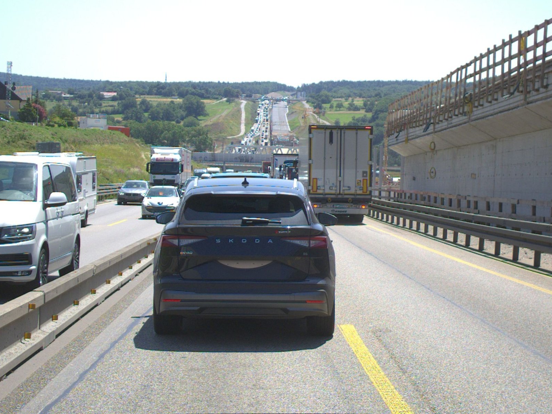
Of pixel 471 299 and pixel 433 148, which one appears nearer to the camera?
pixel 471 299

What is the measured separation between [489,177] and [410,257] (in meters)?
25.6

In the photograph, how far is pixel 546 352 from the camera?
11.2 metres

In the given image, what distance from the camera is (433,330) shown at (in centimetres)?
1281

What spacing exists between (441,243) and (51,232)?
17.8 metres

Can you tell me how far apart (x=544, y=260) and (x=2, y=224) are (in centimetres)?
1432

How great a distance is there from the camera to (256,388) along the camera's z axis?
8.98 m

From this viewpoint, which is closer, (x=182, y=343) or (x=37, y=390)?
(x=37, y=390)

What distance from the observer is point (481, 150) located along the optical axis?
5295cm

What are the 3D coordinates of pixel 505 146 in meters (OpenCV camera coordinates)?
(9.19, -2.40, 47.35)

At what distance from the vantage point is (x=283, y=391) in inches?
352

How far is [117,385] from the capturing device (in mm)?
8933

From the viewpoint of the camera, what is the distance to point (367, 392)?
893 centimetres

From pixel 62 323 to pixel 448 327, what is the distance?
14.1 feet

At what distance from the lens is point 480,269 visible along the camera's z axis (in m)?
22.6

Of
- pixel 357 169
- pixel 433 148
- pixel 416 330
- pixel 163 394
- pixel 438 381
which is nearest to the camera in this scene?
pixel 163 394

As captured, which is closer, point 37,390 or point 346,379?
point 37,390

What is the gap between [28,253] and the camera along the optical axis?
627 inches

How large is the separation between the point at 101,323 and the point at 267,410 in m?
5.14

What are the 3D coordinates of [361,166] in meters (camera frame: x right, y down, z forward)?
(3.44, -1.64, 47.62)

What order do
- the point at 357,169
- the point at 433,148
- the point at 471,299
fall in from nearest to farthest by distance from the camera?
the point at 471,299 → the point at 357,169 → the point at 433,148

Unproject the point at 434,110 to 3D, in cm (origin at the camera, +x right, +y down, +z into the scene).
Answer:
(794, -481, 5927)

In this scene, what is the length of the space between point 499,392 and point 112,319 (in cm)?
566
